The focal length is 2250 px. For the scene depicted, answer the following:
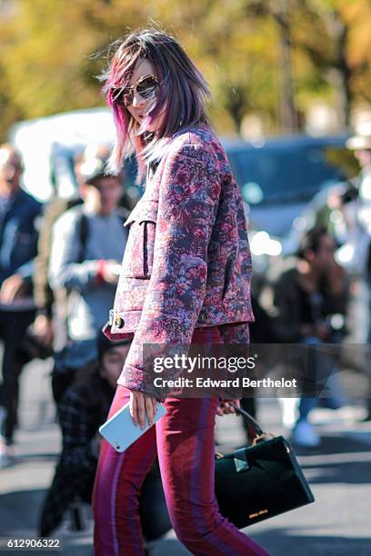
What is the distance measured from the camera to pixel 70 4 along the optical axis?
54.3 meters

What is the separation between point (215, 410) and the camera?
635 centimetres

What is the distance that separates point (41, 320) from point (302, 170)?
54.2 ft

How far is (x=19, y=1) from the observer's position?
215 feet

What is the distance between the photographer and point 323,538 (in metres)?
9.60

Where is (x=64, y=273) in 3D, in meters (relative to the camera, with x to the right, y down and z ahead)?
(-0.64, -0.02, 11.85)

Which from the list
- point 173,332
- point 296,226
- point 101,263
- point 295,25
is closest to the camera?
point 173,332

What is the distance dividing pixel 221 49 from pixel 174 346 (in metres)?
43.0

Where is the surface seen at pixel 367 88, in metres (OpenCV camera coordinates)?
(3.93, -4.09, 48.47)

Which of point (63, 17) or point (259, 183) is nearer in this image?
point (259, 183)

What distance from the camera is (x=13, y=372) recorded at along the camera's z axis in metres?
13.8

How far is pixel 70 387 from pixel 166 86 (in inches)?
139

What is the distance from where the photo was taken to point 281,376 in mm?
6778

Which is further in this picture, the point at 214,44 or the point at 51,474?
the point at 214,44

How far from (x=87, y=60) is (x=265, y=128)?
71.6 meters

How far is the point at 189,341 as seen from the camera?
6033 millimetres

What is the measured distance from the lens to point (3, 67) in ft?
239

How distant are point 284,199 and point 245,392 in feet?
71.8

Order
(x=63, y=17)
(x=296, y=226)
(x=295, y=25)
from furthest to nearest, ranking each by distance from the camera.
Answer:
(x=63, y=17)
(x=295, y=25)
(x=296, y=226)

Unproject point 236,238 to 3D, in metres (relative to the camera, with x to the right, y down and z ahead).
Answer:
(0.15, -0.11, 6.35)

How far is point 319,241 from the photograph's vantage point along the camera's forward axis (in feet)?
46.7

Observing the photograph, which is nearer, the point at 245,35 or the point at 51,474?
the point at 51,474

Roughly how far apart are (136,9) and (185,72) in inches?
1688
